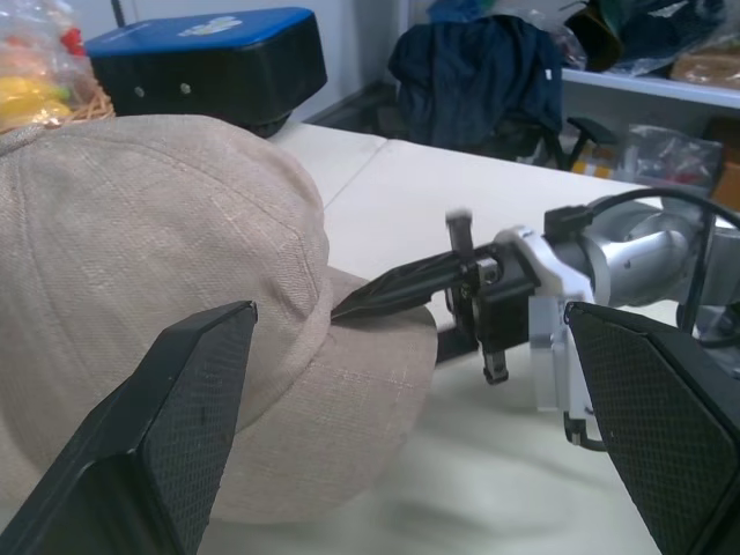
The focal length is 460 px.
What is the direct line distance between the cap at [149, 289] and the spot at [161, 445]? Give it in centimeters. A rough figure will do. Number only. Answer: 9
Tell me whether the spot at [534, 108] is closer to the camera than the cap at [149, 289]. Write 1 for yes and 0 for no. Answer: 0
How do the spot at [161, 445] and the spot at [695, 244] compare, which is closer to the camera? Answer: spot at [161, 445]
Not the pixel distance, the real one: how far is the spot at [139, 24] from the spot at [695, 244]? Give it in centimeters. A rough figure will do. Number only. Answer: 88
the camera and the spot at [177, 243] more than 23 cm apart? Write 1 for yes and 0 for no. Answer: 0
Distance of the spot at [139, 24] from the lens? Give it in centimeters. A rough figure will do. Number only. Answer: 76
Of the two, the spot at [43, 237] and the spot at [681, 333], which is closest to the camera? Answer: spot at [681, 333]
